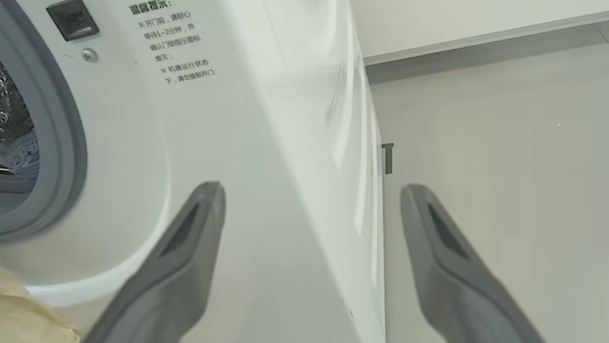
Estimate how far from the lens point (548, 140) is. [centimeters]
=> 67.5
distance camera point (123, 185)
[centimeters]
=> 30.7
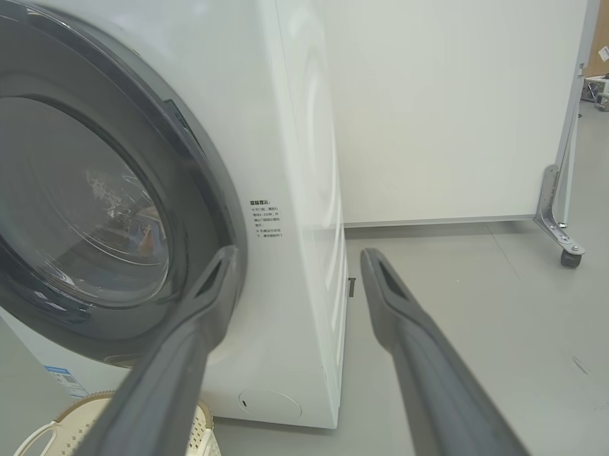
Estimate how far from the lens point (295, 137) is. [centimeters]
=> 29.9
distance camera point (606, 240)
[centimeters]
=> 84.8
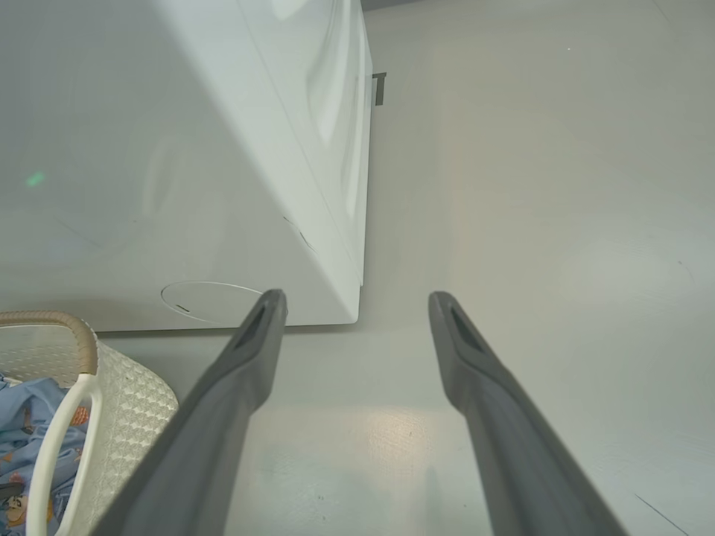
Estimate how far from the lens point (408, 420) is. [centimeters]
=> 30.8
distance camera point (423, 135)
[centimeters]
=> 47.1
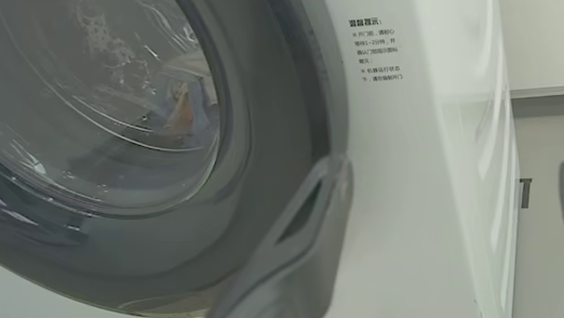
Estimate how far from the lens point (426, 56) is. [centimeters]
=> 31.3
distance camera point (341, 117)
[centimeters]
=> 34.7
